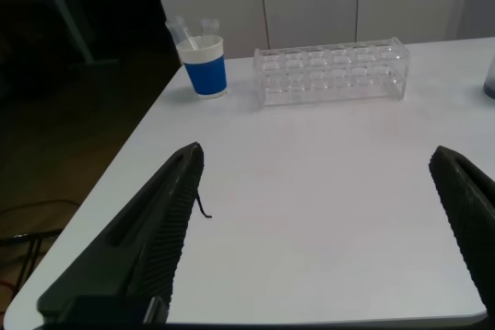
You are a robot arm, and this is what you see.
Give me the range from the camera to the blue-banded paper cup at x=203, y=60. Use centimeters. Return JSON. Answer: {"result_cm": 49.0}
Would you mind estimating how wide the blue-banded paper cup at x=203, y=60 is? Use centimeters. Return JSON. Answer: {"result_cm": 6.3}
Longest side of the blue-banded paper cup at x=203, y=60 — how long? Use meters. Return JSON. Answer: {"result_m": 0.111}
